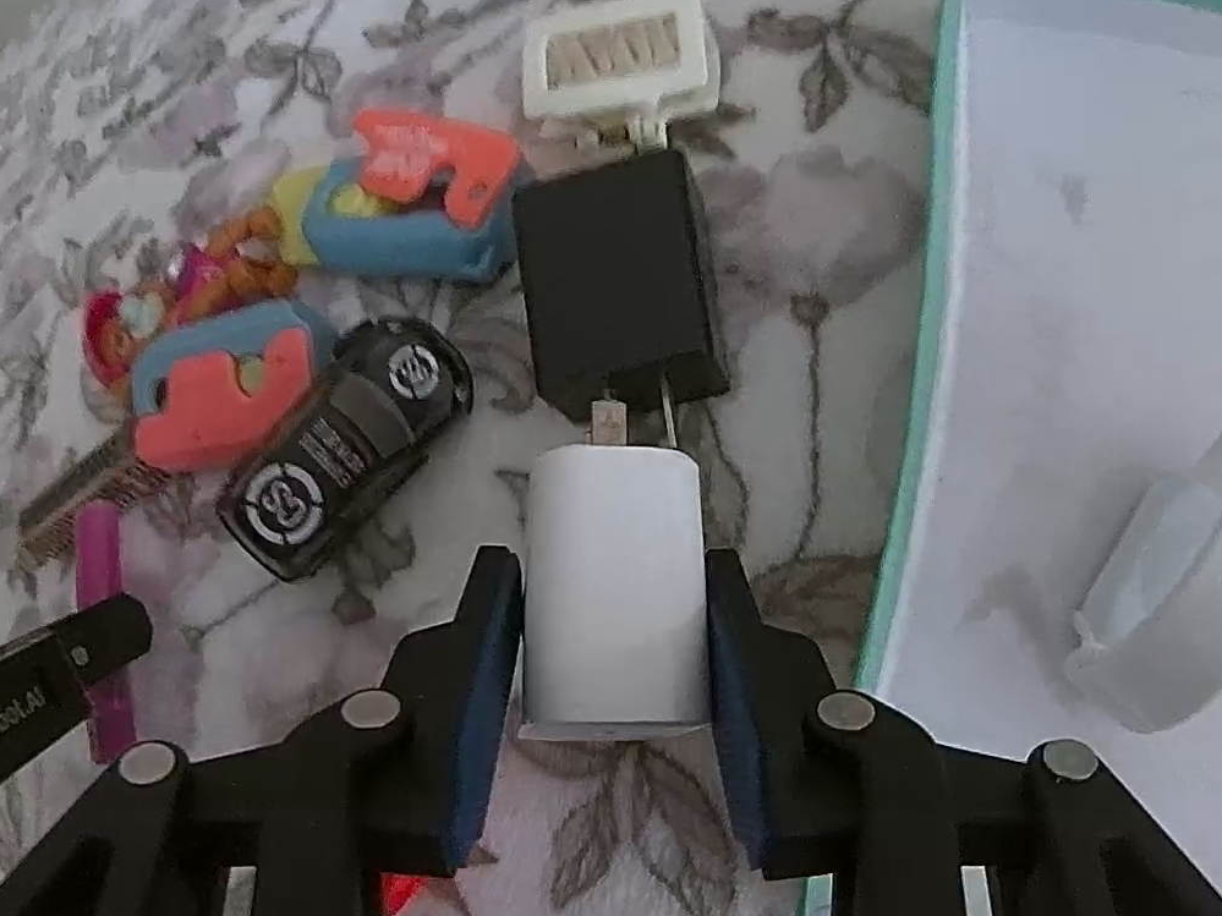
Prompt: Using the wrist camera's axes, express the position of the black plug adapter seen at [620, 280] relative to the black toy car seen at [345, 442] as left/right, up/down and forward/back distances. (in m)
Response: 0.061 m to the right, then 0.035 m up, then 0.005 m back

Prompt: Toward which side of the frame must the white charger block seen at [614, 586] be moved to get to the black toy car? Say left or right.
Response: Left

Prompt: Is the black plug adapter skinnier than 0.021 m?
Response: No

